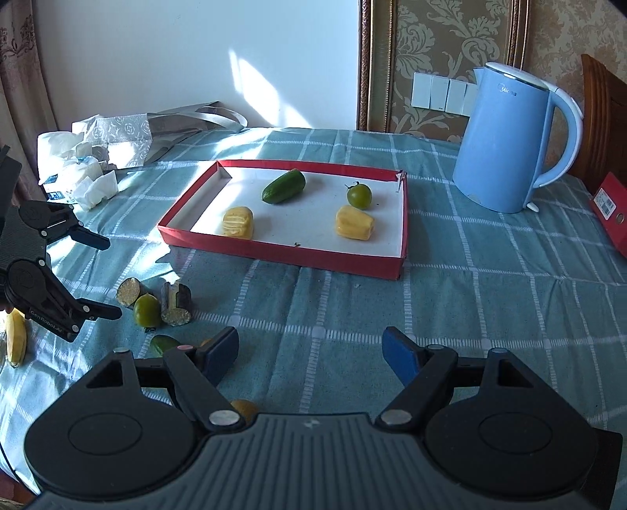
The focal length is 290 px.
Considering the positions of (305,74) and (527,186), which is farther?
(305,74)

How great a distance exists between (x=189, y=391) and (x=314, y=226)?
333mm

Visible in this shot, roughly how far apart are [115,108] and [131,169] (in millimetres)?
521

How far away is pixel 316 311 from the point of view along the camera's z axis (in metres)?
0.298

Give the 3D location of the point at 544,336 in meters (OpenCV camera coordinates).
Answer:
(0.273, 0.087, 0.254)

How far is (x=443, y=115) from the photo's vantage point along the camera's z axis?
2.006ft

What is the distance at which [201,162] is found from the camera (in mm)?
530

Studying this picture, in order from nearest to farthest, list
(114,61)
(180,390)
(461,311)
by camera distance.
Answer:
(180,390)
(461,311)
(114,61)

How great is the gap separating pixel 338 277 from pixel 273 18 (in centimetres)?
69.3

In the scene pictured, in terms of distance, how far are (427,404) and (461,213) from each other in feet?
1.364

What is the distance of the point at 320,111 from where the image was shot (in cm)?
74.7

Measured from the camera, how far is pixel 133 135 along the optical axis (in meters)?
0.518

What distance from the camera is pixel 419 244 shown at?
36.0cm

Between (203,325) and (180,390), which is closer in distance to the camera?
(180,390)

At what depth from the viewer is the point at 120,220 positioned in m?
0.421

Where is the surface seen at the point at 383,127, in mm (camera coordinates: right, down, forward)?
(181, -334, 662)

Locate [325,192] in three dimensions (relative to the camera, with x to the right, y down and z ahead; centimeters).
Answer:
(2.2, -10.4, 43.6)

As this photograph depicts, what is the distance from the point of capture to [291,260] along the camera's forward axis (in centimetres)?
33.4

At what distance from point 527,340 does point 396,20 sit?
658 mm

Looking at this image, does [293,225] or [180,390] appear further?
[293,225]

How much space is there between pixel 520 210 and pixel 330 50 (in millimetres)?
584

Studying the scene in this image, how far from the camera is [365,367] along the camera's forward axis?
255 mm

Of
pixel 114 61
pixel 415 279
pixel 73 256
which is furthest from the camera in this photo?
pixel 114 61
